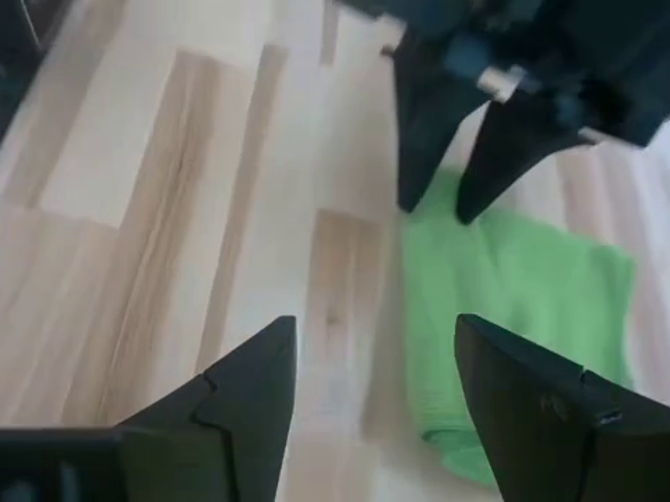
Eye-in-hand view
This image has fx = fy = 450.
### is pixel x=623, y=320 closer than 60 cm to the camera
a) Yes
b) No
a)

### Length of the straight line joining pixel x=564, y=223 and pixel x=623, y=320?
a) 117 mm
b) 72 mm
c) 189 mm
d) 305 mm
b)

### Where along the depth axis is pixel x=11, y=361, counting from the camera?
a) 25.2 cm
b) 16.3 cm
b)

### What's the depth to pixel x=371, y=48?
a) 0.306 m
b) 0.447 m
a)

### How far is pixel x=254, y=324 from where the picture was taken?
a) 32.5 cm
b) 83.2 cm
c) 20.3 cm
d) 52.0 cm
c)

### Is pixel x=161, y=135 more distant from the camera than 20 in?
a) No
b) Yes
a)

